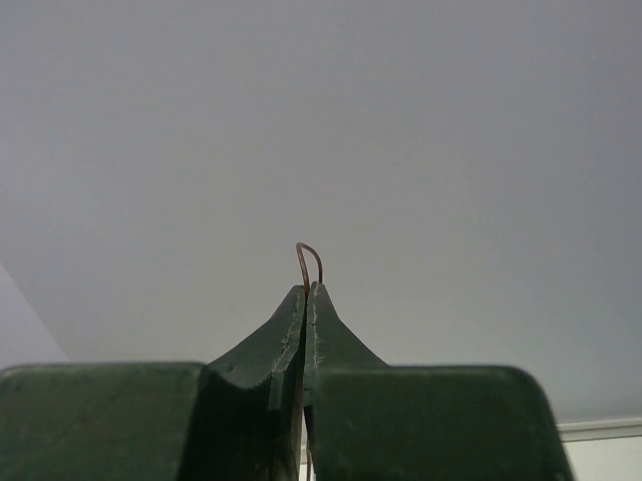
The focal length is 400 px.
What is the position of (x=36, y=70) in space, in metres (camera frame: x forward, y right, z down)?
(0.567, -0.414, -0.250)

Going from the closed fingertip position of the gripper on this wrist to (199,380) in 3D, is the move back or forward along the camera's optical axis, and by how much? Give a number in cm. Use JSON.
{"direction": "back", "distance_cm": 11.5}

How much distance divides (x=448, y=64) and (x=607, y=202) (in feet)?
0.91

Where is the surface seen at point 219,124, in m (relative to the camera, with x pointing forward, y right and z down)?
(0.555, -0.146, -0.166)

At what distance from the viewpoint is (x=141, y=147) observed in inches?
23.33

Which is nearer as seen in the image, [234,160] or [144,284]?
[234,160]

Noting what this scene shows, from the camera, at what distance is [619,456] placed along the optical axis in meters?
0.58

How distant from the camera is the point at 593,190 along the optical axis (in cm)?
50.9

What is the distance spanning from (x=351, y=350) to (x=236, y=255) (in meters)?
0.58

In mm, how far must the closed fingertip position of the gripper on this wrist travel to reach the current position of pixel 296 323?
45

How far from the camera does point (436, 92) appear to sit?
488 millimetres

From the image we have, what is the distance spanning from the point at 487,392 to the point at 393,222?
0.55 meters

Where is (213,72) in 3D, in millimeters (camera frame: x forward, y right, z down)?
(524, -146, -227)

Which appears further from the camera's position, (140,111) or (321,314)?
(140,111)

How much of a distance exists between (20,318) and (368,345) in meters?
0.67

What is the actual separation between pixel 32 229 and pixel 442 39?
738 mm

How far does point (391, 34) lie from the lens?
1.543 ft

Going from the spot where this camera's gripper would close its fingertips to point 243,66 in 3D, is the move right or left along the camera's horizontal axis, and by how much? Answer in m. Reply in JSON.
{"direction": "left", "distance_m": 0.098}

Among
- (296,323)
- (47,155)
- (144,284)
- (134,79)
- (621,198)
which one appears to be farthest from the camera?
(144,284)

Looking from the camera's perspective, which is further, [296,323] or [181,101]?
[181,101]

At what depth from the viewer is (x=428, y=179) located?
1.772 ft

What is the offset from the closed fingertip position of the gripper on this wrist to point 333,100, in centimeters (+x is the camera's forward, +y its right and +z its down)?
(36.5, 1.9, -20.4)

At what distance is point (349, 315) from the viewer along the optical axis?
662 millimetres

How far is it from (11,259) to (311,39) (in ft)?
2.27

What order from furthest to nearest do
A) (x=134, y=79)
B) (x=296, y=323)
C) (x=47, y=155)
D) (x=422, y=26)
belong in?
(x=47, y=155)
(x=134, y=79)
(x=422, y=26)
(x=296, y=323)

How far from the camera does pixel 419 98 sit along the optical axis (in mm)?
495

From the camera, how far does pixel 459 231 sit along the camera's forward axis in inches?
22.31
